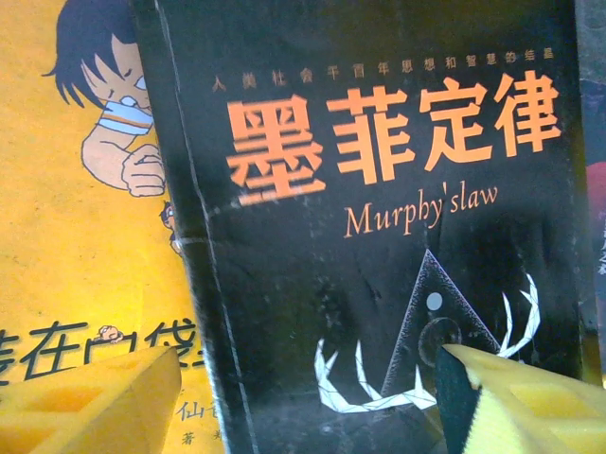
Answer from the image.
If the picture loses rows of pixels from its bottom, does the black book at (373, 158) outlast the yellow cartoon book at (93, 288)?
yes
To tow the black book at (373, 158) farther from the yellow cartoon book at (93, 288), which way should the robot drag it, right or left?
right
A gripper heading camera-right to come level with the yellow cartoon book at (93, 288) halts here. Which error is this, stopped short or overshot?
overshot
